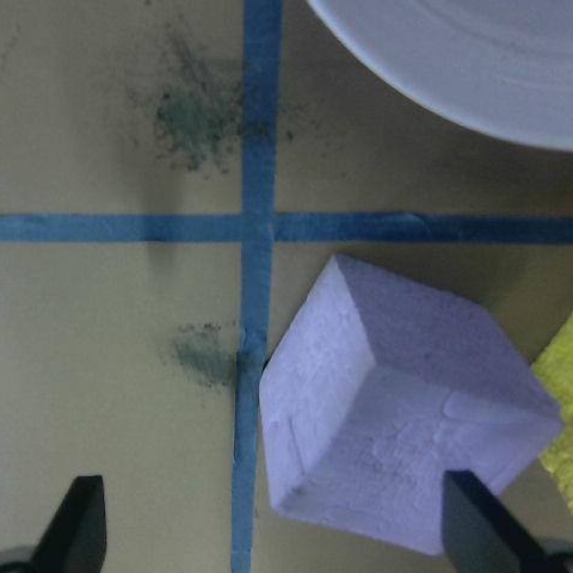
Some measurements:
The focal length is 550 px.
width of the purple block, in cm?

8.7 centimetres

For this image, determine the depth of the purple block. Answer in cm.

14.3 centimetres

